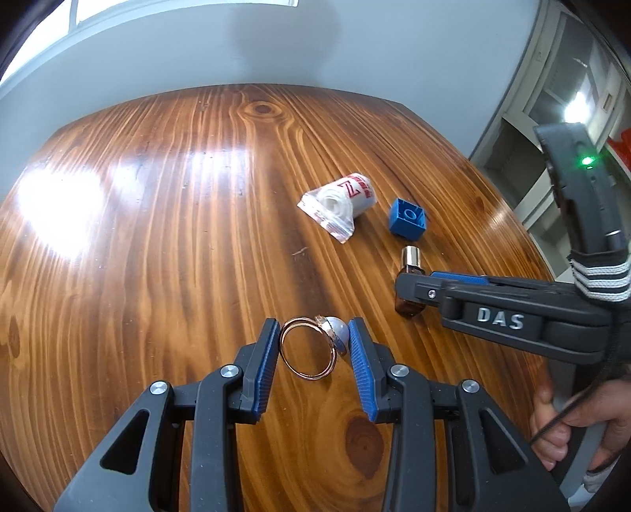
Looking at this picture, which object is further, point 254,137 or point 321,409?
point 254,137

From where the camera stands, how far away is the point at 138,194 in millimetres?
197

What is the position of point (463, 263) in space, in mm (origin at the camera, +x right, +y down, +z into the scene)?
(169, 0, 232)

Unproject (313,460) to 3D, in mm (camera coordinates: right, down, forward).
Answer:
(1, 120, 111)

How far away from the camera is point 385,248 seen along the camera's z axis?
217mm

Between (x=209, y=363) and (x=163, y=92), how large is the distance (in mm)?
582

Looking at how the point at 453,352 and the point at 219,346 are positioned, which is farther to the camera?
the point at 453,352

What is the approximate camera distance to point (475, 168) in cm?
42.1

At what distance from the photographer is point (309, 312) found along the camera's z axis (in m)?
0.168

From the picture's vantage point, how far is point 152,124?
282 mm

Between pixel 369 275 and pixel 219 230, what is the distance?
130 millimetres

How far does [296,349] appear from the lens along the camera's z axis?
0.496 ft

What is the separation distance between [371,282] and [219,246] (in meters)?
0.125

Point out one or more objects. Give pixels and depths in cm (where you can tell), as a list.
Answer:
- wooden table (158,236): 17.6 cm
- bottle (411,260): 19.0 cm
- gold ring (308,349)

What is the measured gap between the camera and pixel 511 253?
0.896 ft

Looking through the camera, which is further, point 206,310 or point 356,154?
point 356,154

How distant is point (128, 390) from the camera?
0.352 ft

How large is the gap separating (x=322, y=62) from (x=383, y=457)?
2.460 ft
